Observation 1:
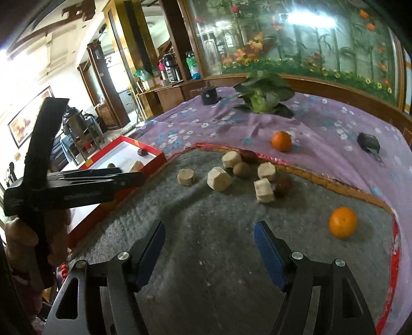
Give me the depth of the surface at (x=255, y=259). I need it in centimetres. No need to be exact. roughly 14 cm
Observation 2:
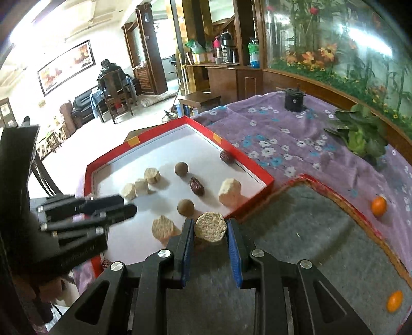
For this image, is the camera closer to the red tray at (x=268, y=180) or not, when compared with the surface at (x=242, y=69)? yes
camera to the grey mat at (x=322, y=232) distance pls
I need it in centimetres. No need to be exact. roughly 16 cm
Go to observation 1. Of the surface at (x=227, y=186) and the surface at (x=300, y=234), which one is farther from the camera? the surface at (x=227, y=186)
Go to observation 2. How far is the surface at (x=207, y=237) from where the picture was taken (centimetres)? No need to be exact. roughly 11 cm
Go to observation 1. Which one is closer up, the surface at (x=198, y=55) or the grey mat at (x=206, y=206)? the grey mat at (x=206, y=206)
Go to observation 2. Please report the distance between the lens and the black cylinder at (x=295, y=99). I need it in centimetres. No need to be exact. roughly 37 cm
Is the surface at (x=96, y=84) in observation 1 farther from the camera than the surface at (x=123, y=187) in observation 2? yes
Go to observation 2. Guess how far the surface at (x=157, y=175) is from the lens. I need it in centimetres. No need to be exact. roughly 24 cm
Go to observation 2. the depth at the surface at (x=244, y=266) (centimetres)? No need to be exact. roughly 7 cm
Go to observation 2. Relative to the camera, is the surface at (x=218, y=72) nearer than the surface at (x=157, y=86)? yes
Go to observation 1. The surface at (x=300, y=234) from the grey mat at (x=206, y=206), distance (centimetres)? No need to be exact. roughly 12 cm
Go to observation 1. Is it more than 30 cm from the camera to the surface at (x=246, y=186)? no
